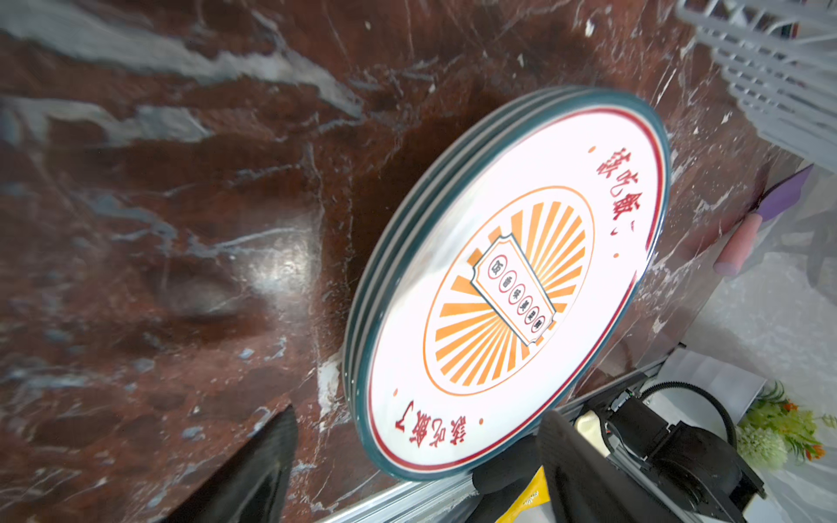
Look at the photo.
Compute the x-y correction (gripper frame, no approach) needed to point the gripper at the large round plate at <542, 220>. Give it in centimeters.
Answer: The alignment correction needed for the large round plate at <542, 220> in the end effector's frame is 6.3 cm to the right and 3.9 cm up.
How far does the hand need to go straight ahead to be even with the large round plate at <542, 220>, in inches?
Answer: Close to 3.0 in.
